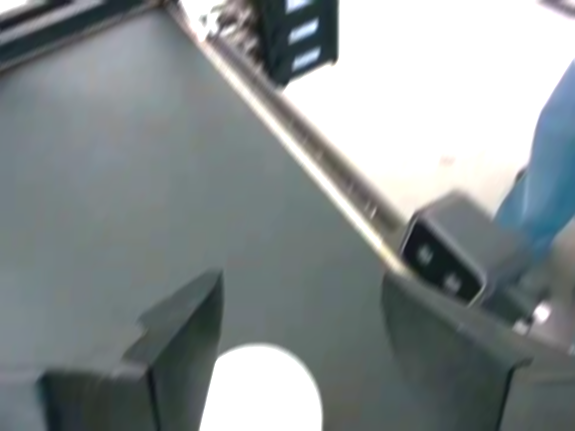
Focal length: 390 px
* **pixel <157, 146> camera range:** 11.6 inches.
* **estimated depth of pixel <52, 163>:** 11.7 inches.
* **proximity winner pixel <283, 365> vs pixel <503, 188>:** Pixel <283, 365>.
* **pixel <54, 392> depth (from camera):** 1.4 inches.
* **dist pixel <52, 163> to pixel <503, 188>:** 46.6 inches.
